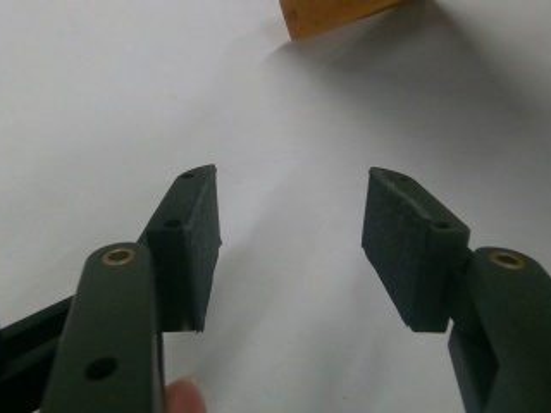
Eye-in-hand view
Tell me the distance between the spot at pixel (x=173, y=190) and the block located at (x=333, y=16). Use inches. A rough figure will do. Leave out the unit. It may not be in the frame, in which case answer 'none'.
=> 5
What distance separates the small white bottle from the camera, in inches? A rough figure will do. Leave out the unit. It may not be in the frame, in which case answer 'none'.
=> none
